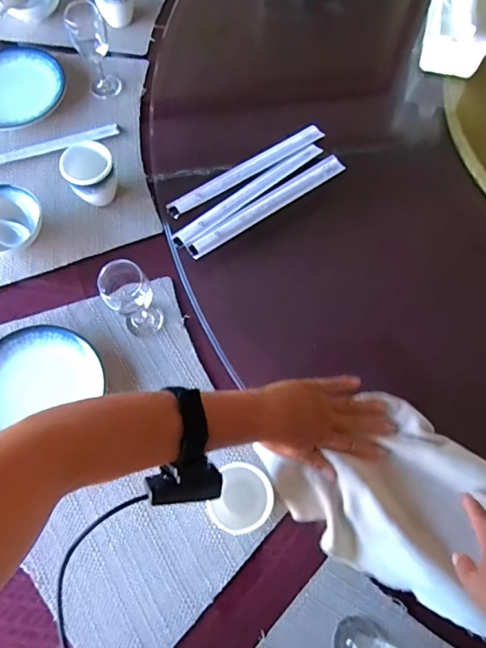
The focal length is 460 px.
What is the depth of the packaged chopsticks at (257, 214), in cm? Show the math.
Opposite edges: (189, 253), (339, 162)
Physical size ~ 25.5 cm
Size in pixels = sqrt((339 - 189)**2 + (253 - 162)**2) = 175 px
Depth = focal length * physical size / size in pixels = 460 * 25.5 / 175 = 67.0 cm
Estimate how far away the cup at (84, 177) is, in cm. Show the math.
Opposite edges: (90, 140), (90, 204)
Physical size ~ 9.5 cm
Size in pixels = 204 - 140 = 64 px
Depth = focal length * physical size / size in pixels = 460 * 9.5 / 64 = 68.3 cm
